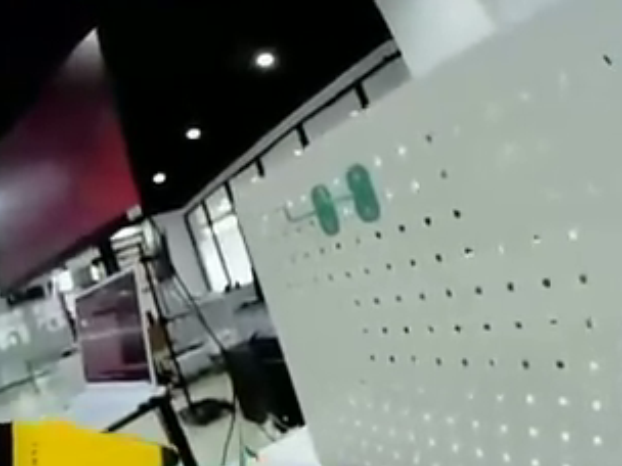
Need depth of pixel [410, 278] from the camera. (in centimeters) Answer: 31.5 cm, roughly.
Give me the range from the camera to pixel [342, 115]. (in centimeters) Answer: That's 442.0 cm.
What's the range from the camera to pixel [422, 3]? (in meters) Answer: Maybe 2.504 m.
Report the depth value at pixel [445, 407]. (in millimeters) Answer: 310 mm or so.
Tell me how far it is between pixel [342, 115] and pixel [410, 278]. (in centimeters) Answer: Roughly 430.4 cm in a straight line.
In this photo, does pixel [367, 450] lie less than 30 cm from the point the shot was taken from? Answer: No
